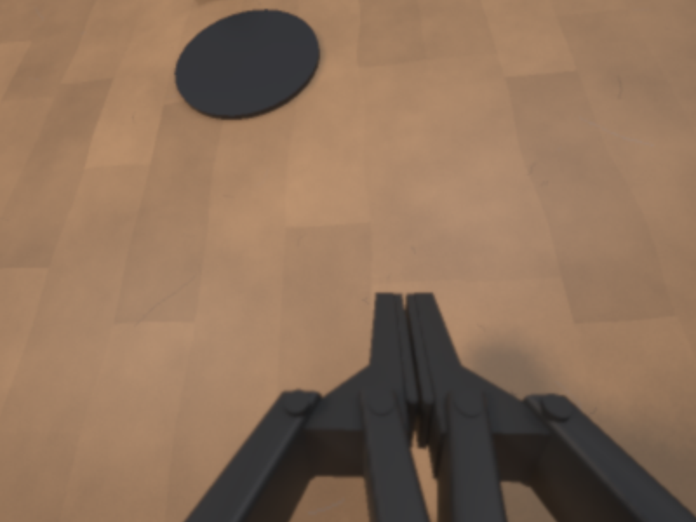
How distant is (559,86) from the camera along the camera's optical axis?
0.18 meters

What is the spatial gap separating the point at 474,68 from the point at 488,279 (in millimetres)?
124

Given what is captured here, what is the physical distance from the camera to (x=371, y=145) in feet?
0.58

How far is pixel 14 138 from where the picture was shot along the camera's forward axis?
0.679ft

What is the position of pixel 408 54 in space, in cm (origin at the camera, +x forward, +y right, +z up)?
(19.5, 3.6, 12.4)

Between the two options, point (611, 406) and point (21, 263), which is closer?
point (611, 406)

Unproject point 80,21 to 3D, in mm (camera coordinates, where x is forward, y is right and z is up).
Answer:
(242, -198, 178)

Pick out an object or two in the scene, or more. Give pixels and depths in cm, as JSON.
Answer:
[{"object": "coaster", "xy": [247, 65], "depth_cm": 20.1}]

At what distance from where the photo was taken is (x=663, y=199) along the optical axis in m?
0.15

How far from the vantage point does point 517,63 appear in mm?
184

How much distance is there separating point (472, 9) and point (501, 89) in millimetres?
68

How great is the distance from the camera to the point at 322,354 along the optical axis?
0.473 feet

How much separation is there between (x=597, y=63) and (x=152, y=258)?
0.26 m

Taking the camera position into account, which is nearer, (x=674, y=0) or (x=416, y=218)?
(x=416, y=218)

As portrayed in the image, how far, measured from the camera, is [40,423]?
148mm

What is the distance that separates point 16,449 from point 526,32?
0.32 meters

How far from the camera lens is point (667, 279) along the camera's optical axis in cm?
13.9
